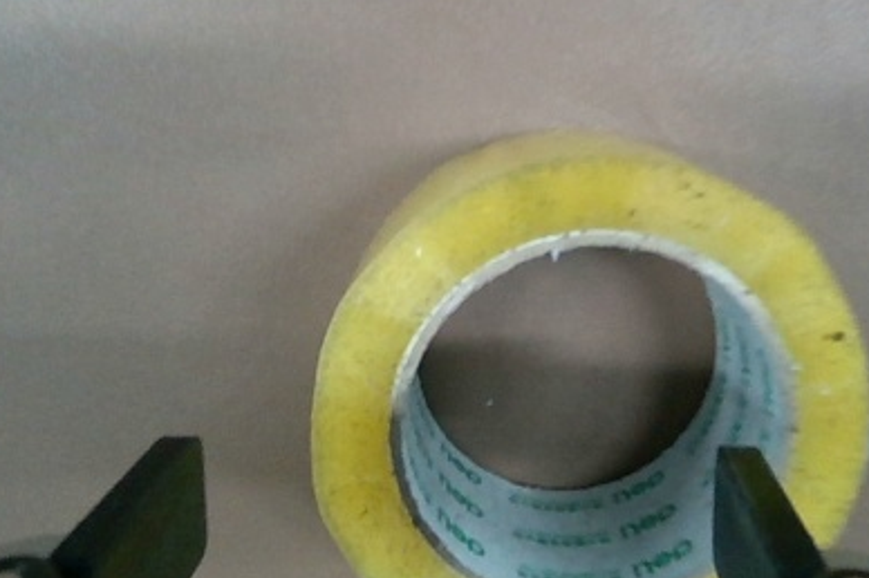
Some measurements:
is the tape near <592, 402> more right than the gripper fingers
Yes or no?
yes
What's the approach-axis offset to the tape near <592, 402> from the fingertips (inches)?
2.0
